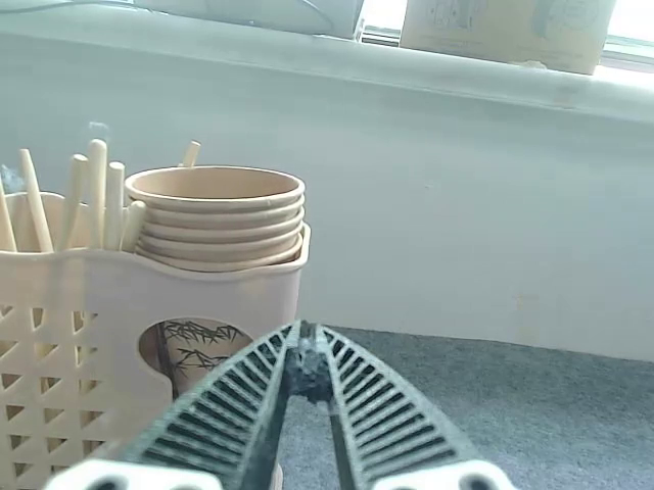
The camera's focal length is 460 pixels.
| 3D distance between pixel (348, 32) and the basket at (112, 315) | 30.1 centimetres. |
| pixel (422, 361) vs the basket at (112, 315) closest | The basket at (112, 315). |
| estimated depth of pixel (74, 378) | 18.9 centimetres. |
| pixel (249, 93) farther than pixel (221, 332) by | 23.6 centimetres. |
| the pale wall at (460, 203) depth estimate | 44.6 centimetres. |
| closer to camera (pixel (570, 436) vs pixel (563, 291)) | Pixel (570, 436). |
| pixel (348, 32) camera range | 38.0 centimetres. |
